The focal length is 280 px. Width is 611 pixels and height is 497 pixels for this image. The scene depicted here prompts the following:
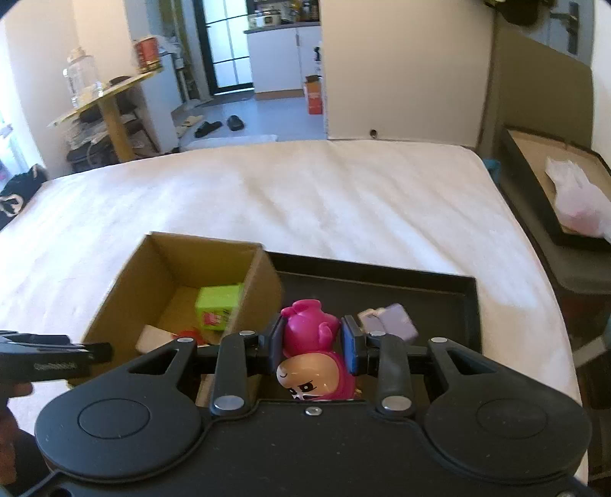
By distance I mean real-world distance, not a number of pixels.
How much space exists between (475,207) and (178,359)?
0.500 metres

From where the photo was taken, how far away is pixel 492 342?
0.881ft

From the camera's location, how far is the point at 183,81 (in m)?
2.567

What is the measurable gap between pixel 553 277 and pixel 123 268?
614 mm

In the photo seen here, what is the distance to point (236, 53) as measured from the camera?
258.5 centimetres

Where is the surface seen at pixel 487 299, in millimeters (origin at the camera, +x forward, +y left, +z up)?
(312, -223, -62)

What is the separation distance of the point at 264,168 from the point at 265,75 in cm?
240.9

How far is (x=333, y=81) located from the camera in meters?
1.337

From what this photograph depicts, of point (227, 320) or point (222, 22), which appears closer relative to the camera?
point (227, 320)

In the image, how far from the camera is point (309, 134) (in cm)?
183.4

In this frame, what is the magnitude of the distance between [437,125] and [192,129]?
76.80 inches

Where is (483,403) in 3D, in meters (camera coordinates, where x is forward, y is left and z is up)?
(0.050, -0.039, -0.035)

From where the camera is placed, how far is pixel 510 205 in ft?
1.624

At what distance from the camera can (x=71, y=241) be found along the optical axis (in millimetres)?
479

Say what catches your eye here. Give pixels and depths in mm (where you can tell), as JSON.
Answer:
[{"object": "box", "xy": [126, 287], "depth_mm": 260}, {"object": "lilac toy", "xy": [393, 319], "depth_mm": 263}, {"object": "tray", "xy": [382, 285], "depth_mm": 339}, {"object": "pink figurine", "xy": [311, 344], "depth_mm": 114}, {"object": "plastic bag", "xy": [573, 199]}]

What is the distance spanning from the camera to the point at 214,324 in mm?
272

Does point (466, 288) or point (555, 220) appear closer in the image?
point (466, 288)
